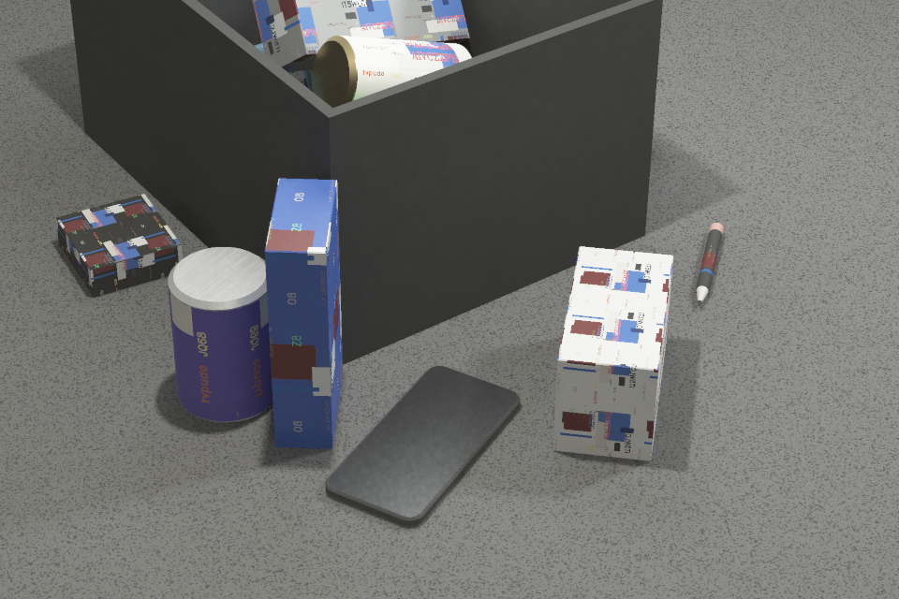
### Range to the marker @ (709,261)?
approx. 5.6ft

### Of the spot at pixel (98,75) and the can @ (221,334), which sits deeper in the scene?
the spot at pixel (98,75)

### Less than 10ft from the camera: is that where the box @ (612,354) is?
yes

